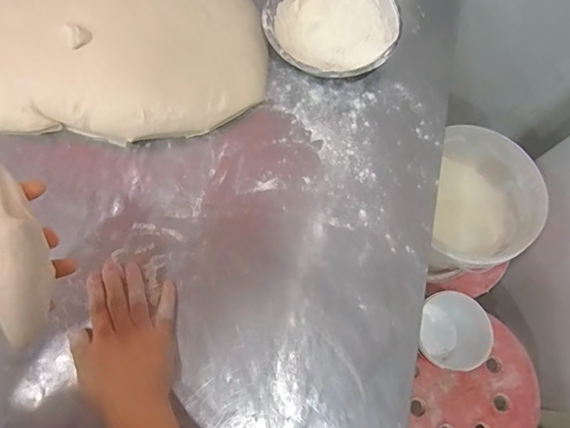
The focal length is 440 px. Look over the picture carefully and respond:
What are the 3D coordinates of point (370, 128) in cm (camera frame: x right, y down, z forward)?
(11.3, -11.3, 58.4)

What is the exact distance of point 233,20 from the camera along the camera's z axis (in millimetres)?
581

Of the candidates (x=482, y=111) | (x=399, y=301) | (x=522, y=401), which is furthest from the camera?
(x=482, y=111)

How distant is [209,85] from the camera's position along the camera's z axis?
1.750ft

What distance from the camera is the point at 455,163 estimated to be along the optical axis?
84.8cm

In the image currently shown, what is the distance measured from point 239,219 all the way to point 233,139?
10.9 cm

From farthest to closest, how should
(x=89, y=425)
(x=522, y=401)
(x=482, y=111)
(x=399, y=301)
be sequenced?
(x=482, y=111), (x=522, y=401), (x=399, y=301), (x=89, y=425)

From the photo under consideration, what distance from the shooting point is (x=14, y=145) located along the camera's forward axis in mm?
526

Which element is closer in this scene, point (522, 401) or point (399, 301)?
point (399, 301)

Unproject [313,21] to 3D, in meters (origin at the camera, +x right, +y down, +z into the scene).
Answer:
(0.041, -0.276, 0.622)

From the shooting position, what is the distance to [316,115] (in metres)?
0.587

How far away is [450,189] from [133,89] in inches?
24.35

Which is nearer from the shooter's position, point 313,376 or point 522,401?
point 313,376

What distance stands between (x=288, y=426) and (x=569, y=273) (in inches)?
26.92

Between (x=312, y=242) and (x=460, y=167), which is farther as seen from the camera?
(x=460, y=167)

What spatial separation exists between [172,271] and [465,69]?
27.29 inches

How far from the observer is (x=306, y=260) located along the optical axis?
0.522 meters

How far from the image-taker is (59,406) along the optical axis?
44.0 centimetres

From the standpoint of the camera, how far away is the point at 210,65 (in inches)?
21.12

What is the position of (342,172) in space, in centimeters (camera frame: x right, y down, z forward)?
(7.2, -5.2, 56.0)

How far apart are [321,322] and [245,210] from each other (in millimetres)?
159

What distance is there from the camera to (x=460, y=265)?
0.718 meters

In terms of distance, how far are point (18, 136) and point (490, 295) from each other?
1003mm
